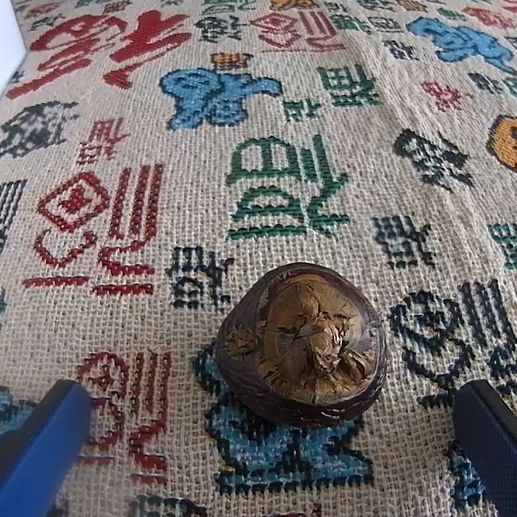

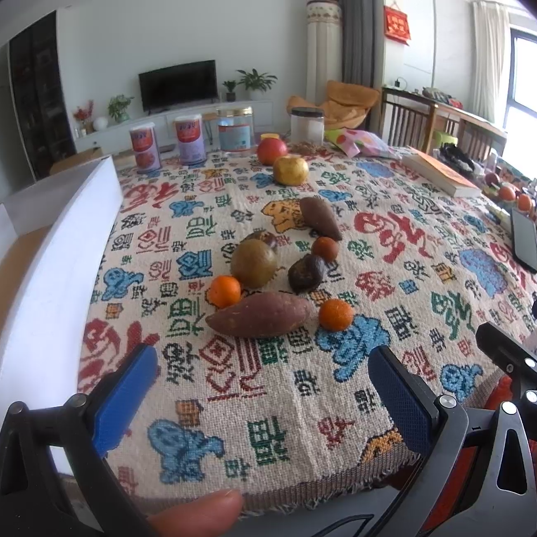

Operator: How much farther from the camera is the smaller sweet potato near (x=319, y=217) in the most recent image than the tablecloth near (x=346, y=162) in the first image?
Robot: 16.5 centimeters
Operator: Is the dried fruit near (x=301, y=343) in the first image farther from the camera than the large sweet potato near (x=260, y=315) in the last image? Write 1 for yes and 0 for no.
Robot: 0
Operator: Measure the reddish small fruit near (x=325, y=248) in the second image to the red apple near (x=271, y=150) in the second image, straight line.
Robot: about 31.5 centimeters
